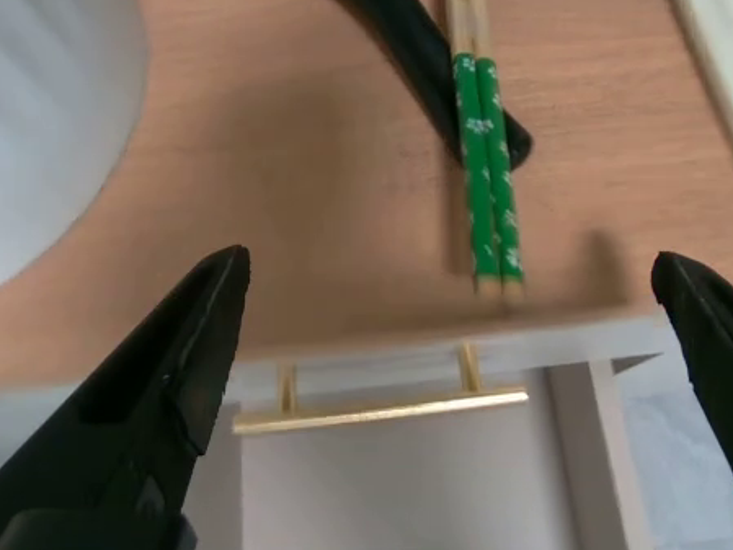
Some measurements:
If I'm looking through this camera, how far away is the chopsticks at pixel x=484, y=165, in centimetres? 15.4
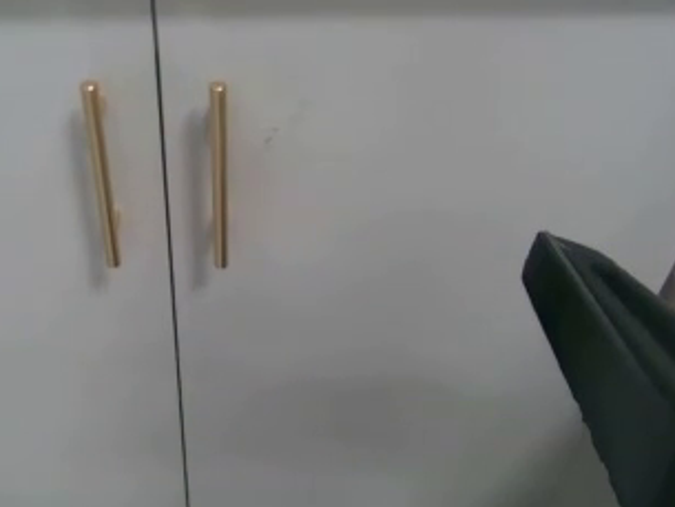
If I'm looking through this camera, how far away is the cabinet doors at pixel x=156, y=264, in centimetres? 53.6
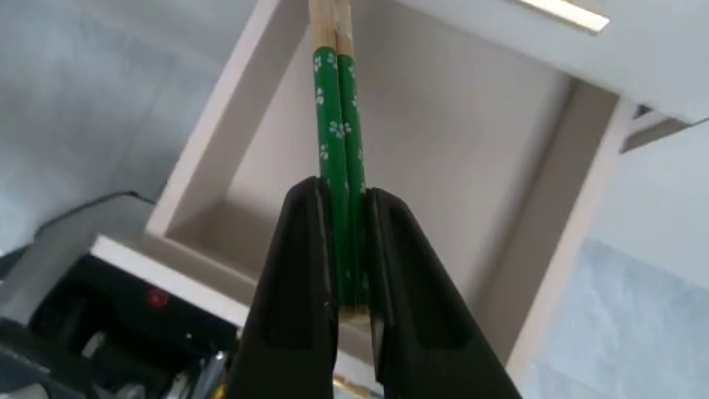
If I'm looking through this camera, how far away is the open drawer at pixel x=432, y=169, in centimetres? 59.1
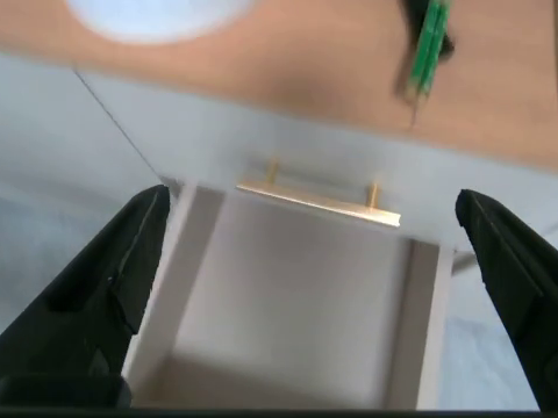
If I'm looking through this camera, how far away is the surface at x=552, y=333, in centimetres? 7.8
